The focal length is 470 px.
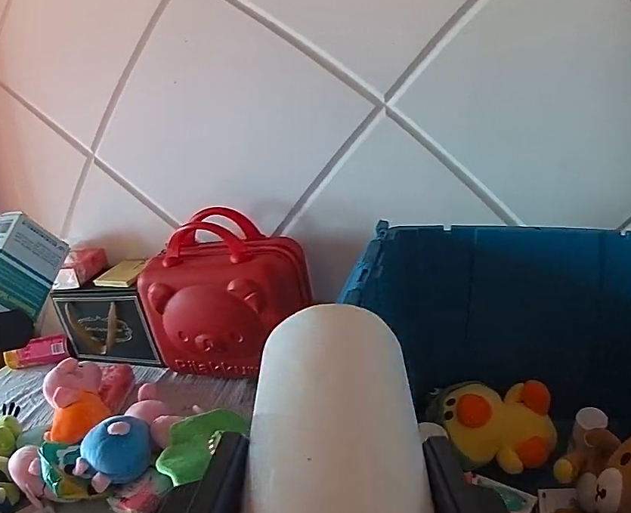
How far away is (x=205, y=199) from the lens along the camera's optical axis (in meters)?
0.86

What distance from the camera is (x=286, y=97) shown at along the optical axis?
2.434ft

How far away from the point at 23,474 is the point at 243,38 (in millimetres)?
768

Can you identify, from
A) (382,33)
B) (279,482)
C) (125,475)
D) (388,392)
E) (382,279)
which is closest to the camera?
(279,482)

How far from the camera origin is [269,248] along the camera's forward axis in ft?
2.46

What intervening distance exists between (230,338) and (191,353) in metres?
0.10

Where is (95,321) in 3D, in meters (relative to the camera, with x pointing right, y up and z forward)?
(-0.468, -0.125, 0.904)

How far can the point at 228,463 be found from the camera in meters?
0.10

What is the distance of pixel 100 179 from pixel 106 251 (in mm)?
172

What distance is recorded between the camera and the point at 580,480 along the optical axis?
0.41 m

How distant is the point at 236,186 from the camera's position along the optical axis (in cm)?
83.4

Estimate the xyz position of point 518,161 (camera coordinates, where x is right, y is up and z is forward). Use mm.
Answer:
(316, 159, 678)

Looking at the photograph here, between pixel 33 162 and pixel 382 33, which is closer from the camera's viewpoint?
pixel 382 33

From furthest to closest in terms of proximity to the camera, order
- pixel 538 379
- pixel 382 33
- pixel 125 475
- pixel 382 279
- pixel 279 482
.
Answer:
1. pixel 382 33
2. pixel 538 379
3. pixel 125 475
4. pixel 382 279
5. pixel 279 482

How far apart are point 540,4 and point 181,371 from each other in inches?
35.08

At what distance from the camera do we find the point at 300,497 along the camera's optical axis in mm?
84

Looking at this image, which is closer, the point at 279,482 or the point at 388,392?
the point at 279,482

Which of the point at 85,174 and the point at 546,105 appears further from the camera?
the point at 85,174

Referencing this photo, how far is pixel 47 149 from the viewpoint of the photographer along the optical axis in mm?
912

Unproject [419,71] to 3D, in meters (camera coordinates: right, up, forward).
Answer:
(0.156, 0.290, 0.666)

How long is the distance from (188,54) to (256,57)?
0.427 ft

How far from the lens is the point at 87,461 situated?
53.0 centimetres

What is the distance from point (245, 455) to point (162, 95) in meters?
0.82
